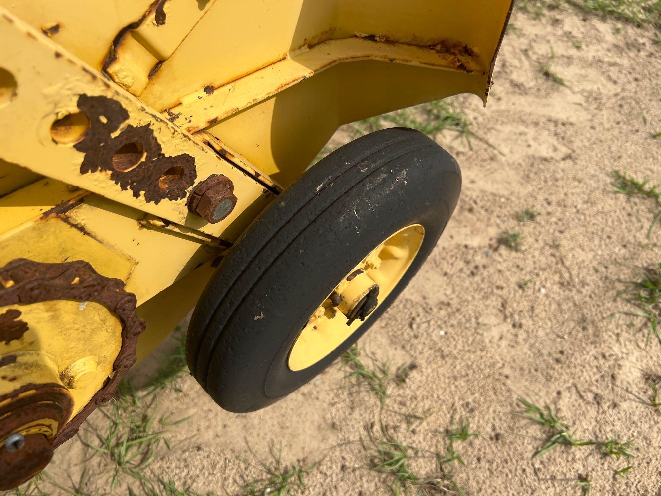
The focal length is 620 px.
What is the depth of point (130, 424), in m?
0.905
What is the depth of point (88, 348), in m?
0.585
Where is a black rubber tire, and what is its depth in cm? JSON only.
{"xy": [312, 261], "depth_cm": 61.6}
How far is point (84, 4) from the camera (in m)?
0.496
